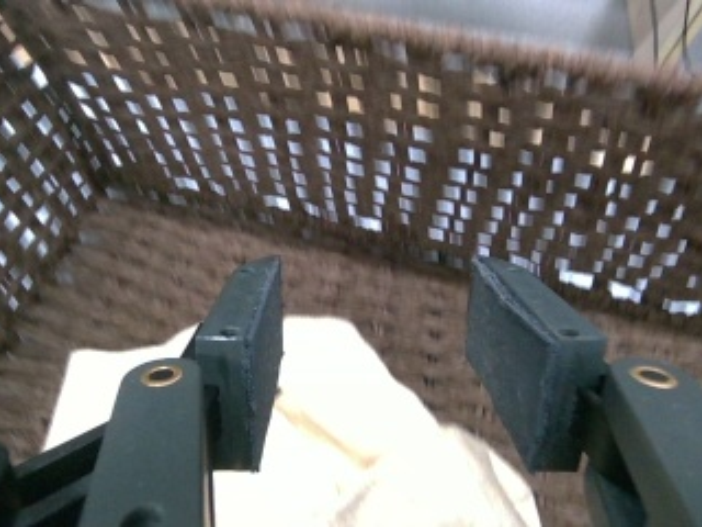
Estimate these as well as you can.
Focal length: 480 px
Point column 468, row 391 or point column 569, row 396: which one is nearer the camera?
=> Point column 569, row 396.
Point column 488, row 266 or point column 259, row 152: which one is nearer the camera?
=> Point column 488, row 266.
Point column 621, row 66 or point column 145, row 391: which one is nearer the camera?
=> Point column 145, row 391.
Let me know whether point column 235, row 365 is farther from the camera than 4 cm. Write 1 for yes and 0 for no.
=> 1
Estimate the true distance between point column 488, row 266 and point column 468, row 391. (Unit: cm) Roughly is fine.
=> 12 cm.
So how far is point column 621, row 66 from point column 259, row 152 (cm)? Roughly is fine.
=> 14 cm.
What is the true 3D distance from point column 569, row 396 to point column 145, row 391 (cm)? Roughly is fine.
=> 6 cm.
